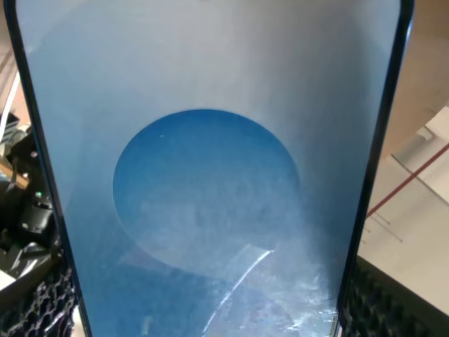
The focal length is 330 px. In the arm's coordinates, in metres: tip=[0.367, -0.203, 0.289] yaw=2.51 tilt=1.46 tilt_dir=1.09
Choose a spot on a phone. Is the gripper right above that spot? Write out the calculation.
Phone: pixel (209, 79)
Spot straight below the gripper: (206, 272)
Gap right in the picture ~ 0.044 m
Gap up in the picture ~ 0.014 m
Picture right, in the arm's axes = (cos(yaw), sin(yaw)) = (cos(2.51), sin(2.51)) = (-0.807, 0.590)
Picture up, in the arm's axes = (-sin(yaw), cos(yaw)) = (-0.590, -0.807)
Move = gap right * picture right + gap up * picture up = 0.044 * (-0.807, 0.590) + 0.014 * (-0.590, -0.807) = (-0.044, 0.015) m
Target = tip + move = (0.367, -0.203) + (-0.044, 0.015) = (0.323, -0.188) m
Distance to move = sqrt((-0.044)**2 + 0.015**2) = 0.046 m
Lined up (within 0.02 m)? 0.046 >= 0.02, so no
